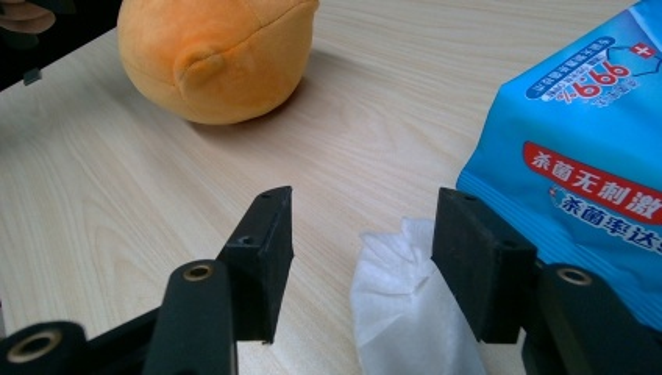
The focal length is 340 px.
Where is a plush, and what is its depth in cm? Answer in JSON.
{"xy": [214, 53], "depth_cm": 19.6}
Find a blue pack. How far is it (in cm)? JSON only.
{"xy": [561, 169], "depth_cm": 11.7}
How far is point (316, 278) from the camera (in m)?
0.169
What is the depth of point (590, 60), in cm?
12.4
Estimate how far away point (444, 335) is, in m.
0.131
